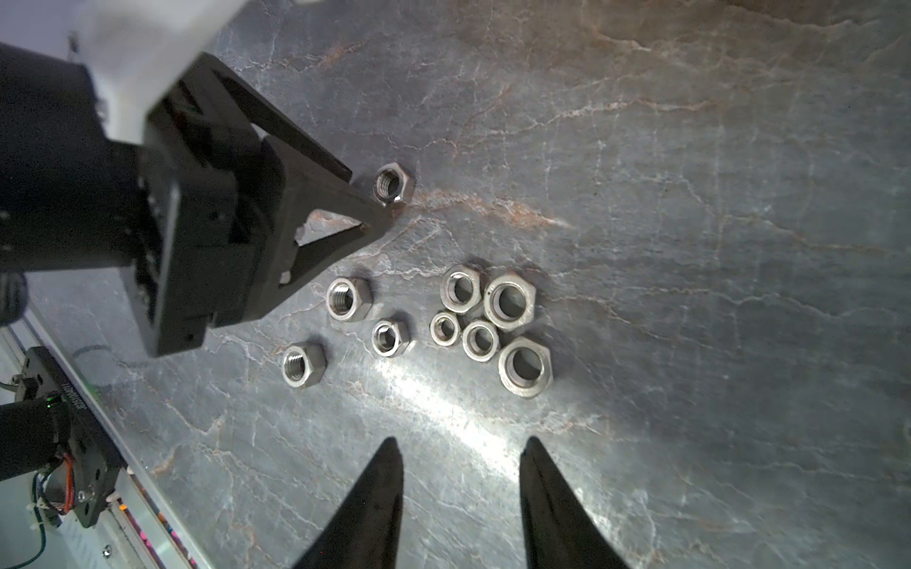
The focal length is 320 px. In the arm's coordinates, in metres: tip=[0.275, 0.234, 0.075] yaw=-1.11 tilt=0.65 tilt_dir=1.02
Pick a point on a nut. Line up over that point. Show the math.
Nut: pixel (526, 372)
Spot straight below the gripper: (507, 401)
Offset right in the image ≈ 0.010 m
Offset up in the image ≈ 0.013 m
Image right, in the arm's axes = (cos(yaw), sin(yaw)) = (cos(-1.11), sin(-1.11)) = (0.445, -0.896)
Image up, in the arm's axes = (-sin(yaw), cos(yaw)) = (0.896, 0.445)
Move = offset right × image right + offset up × image up = 0.010 × (0.445, -0.896) + 0.013 × (0.896, 0.445) = (0.016, -0.003) m
New position = tip + move = (0.275, 0.234) + (0.016, -0.003) = (0.291, 0.231) m
Distance to move = √(0.016² + (-0.003)²) = 0.016 m
Lined up before the move (within 0.02 m)? 0.016 < 0.02, so yes
